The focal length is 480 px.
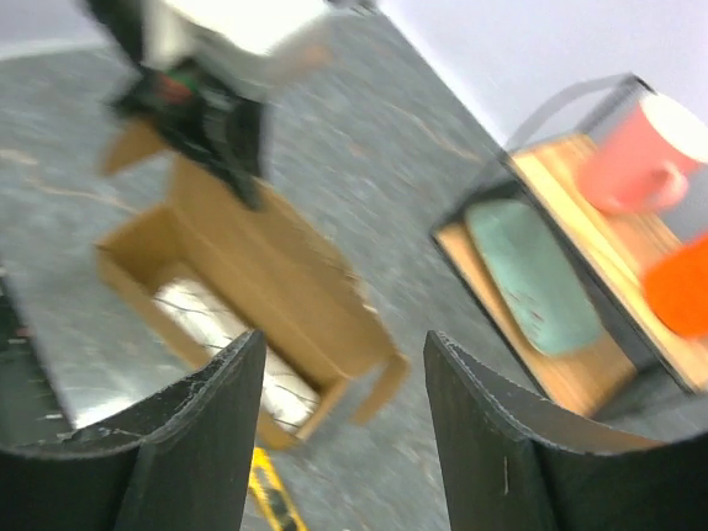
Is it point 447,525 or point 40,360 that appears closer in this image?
point 40,360

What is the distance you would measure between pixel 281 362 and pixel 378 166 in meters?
0.337

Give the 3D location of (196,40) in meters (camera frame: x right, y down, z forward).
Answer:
(-0.057, -0.082, 0.174)

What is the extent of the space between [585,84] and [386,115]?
0.938 ft

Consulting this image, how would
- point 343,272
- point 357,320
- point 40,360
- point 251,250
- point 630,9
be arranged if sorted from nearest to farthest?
point 343,272 < point 357,320 < point 251,250 < point 40,360 < point 630,9

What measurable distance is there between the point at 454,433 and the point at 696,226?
57.4 centimetres

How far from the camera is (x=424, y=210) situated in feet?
2.178

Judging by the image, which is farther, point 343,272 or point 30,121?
point 30,121

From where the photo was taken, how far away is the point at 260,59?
16.5cm

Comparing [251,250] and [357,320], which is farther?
[251,250]

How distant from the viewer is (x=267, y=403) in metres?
0.431

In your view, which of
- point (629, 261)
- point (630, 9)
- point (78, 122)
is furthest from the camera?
point (630, 9)

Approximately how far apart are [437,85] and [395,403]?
0.558 m

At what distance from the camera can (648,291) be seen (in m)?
0.472

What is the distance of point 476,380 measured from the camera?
0.332 feet

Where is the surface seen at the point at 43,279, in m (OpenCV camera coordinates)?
(-0.289, 0.013, 0.443)

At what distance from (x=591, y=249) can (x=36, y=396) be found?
52.4cm

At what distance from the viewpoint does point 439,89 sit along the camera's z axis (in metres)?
0.820

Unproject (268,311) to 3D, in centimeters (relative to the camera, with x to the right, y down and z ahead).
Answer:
(-7.5, 4.0, 42.1)

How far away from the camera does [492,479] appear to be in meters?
0.079

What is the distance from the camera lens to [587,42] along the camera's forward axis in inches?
26.28

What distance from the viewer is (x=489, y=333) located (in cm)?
59.8
